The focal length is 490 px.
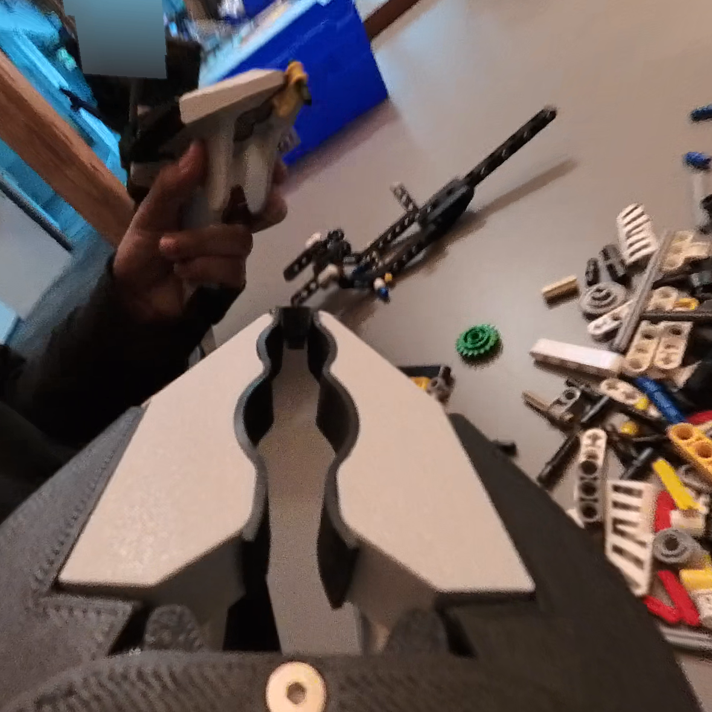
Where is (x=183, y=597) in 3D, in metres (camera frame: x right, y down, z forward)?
(-0.024, 0.032, 0.063)

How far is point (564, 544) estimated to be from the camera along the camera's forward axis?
0.242ft

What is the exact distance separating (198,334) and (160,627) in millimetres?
308

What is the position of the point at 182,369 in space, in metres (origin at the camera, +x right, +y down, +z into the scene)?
(-0.140, 0.010, 0.368)

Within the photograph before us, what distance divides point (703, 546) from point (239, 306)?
36.1 centimetres

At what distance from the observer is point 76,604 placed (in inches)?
2.28

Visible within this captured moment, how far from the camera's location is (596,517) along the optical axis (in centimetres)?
17.4

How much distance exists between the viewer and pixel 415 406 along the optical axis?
97mm

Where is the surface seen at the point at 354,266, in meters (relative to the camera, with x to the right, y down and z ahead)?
(-0.005, -0.069, 0.372)

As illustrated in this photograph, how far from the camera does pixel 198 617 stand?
0.068 meters

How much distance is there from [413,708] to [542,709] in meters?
0.013

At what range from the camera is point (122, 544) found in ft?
0.214

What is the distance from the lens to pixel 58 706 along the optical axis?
0.149ft

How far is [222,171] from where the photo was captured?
0.251 m

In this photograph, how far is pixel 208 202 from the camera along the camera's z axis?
0.263 metres
